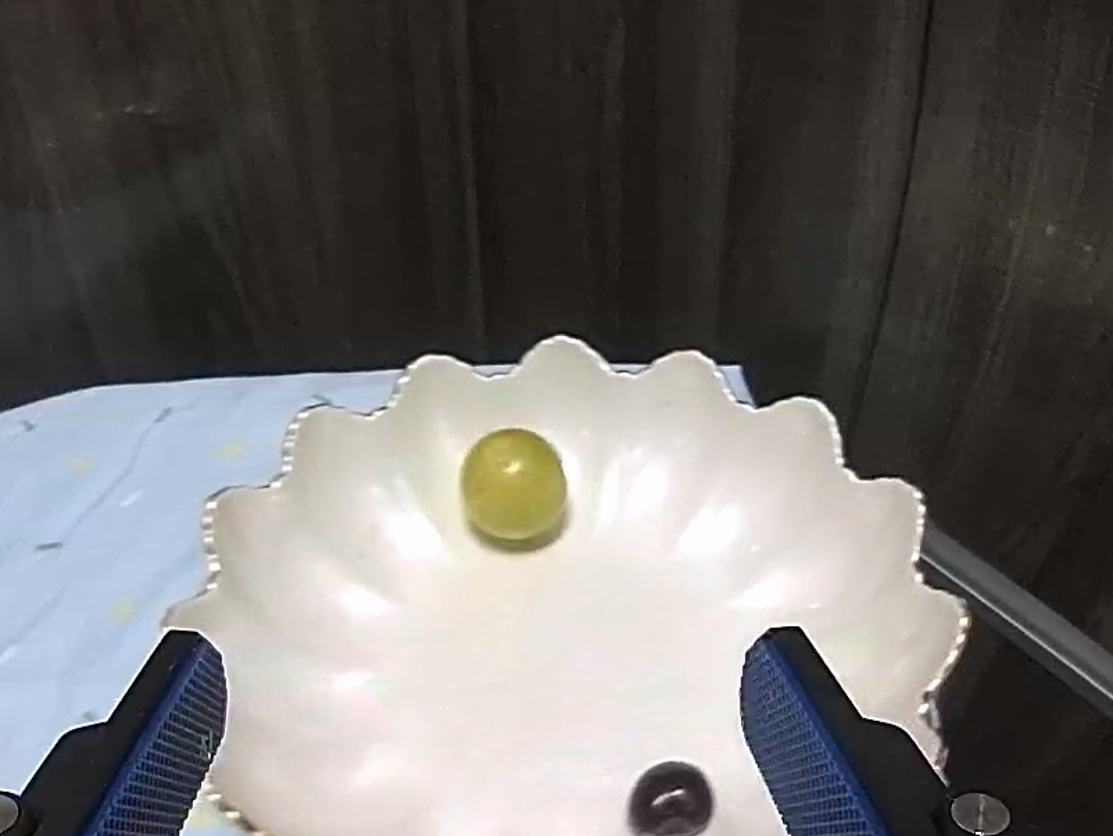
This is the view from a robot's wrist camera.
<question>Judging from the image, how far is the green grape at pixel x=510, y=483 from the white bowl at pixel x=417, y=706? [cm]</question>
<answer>10.3</answer>
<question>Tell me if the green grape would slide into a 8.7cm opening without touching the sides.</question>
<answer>Yes.</answer>
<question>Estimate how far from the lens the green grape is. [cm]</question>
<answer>36.6</answer>
